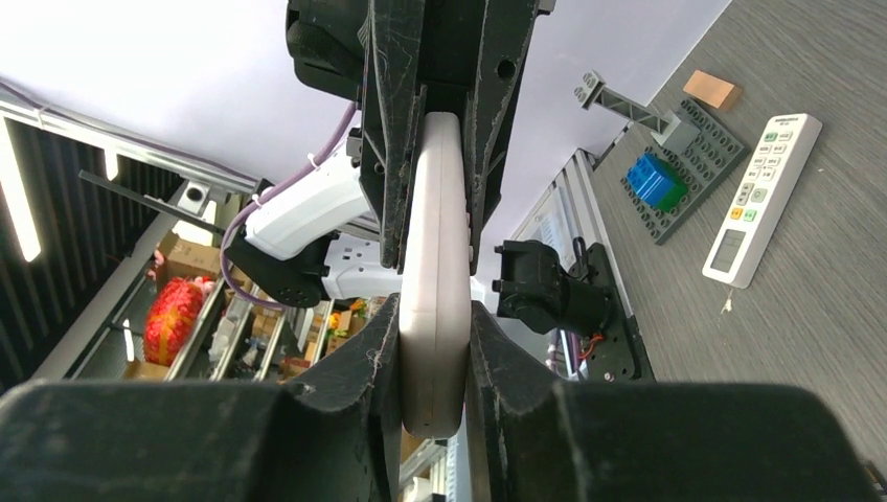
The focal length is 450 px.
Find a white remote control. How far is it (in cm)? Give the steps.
Location: (790, 135)
Opposite edges: (722, 281), (799, 114)
Size in pixels = sqrt((799 - 722)**2 + (281 - 114)**2) = 184 px
Physical size ~ 14.7 cm
Distance = focal length * physical size / size in pixels = 450 * 14.7 / 184 = 36.0 cm
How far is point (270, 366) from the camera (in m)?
3.696
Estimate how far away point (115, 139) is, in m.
0.739
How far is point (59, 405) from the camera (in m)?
0.033
